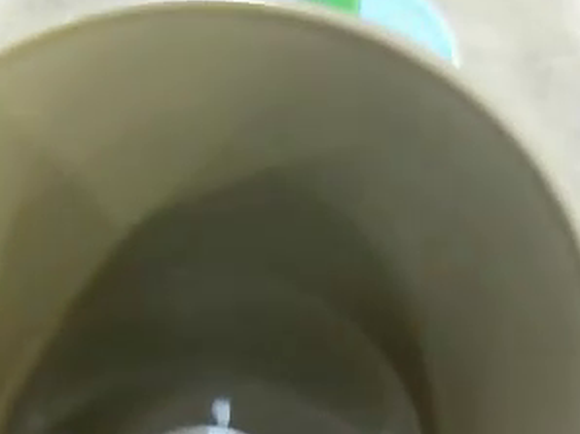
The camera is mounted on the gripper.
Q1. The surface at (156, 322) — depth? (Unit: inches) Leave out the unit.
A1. 5.5

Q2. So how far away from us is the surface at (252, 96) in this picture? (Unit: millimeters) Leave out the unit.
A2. 110

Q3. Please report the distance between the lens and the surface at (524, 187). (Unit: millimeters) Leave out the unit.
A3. 93

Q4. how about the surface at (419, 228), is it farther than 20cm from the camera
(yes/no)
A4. No

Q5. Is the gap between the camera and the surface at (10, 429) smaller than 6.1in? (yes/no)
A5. Yes

